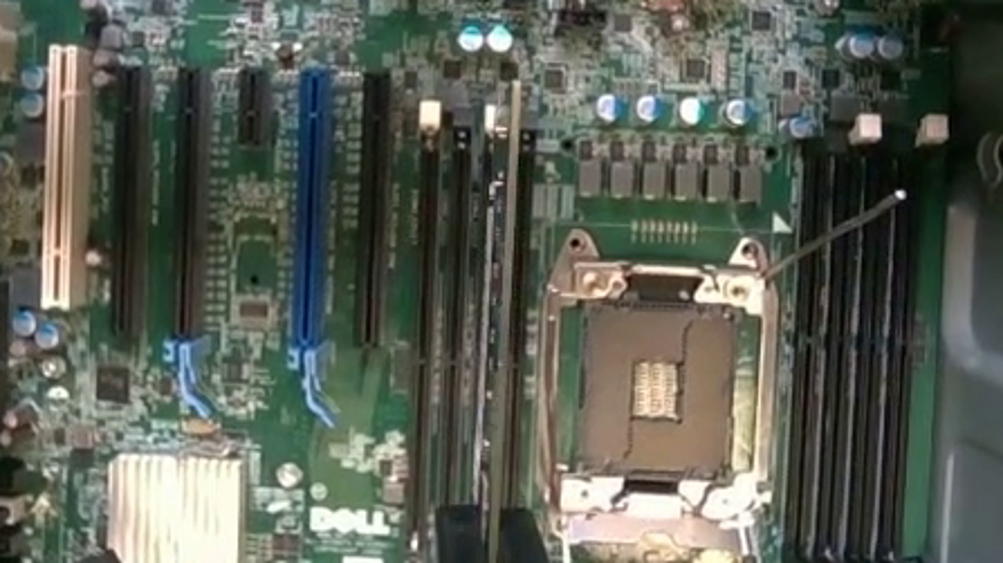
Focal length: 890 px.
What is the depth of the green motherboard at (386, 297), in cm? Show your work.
Real size ≈ 30.6 cm
Opposite edges: (15, 314), (939, 274)
Size in pixels = sqrt((939 - 15)^2 + (314 - 274)^2) = 925 px
Distance from the camera = focal length * real size / size in pixels = 890 * 30.6 / 925 = 29.4 cm
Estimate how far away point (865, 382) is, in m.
0.284
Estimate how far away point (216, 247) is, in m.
0.300
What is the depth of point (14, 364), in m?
0.298
